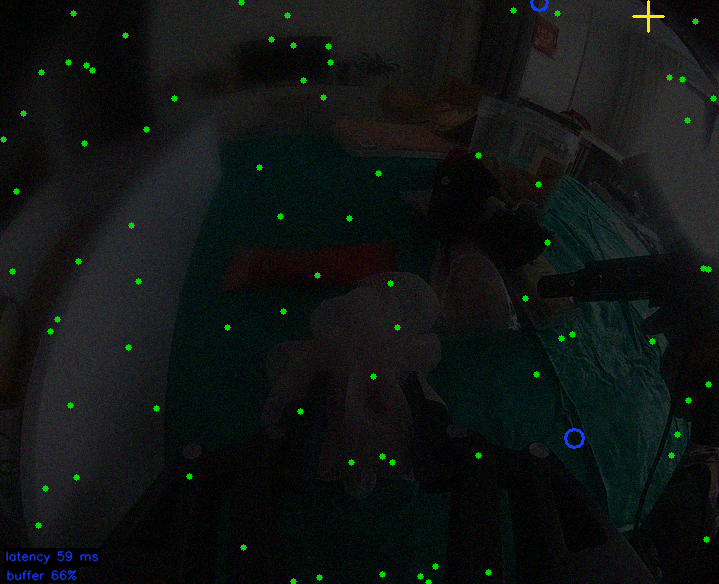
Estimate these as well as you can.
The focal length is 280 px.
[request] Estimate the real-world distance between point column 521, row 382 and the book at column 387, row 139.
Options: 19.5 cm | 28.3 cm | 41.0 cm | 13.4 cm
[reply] 41.0 cm
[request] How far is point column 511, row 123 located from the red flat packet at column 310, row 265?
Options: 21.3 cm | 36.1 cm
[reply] 21.3 cm
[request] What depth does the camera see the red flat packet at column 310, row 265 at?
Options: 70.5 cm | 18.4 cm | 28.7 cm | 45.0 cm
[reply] 18.4 cm
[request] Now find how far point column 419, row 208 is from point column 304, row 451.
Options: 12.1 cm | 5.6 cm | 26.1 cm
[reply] 26.1 cm
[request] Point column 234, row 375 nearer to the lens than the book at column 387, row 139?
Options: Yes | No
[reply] Yes
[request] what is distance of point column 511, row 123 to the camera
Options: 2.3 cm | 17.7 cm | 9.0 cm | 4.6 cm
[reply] 17.7 cm
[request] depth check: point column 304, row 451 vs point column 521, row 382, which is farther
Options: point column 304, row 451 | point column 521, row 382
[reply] point column 521, row 382
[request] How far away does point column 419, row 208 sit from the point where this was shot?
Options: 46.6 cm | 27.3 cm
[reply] 27.3 cm
